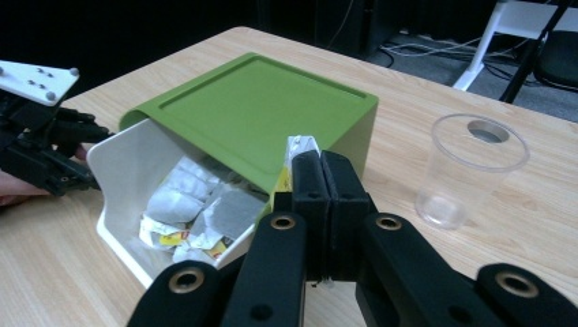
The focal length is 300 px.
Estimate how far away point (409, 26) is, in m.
2.058
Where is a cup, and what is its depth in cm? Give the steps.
Pixel: (479, 151)
Edges: (415, 205), (500, 122)
Span in pixels = sqrt((500 - 415)^2 + (205 - 122)^2) = 119 px
Physical span: about 10.3 cm
Distance = focal length * physical span / span in pixels = 300 * 10.3 / 119 = 26.0 cm
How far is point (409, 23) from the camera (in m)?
2.046
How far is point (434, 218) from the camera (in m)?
0.277
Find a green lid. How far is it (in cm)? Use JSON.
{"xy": [258, 101], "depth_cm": 22.7}
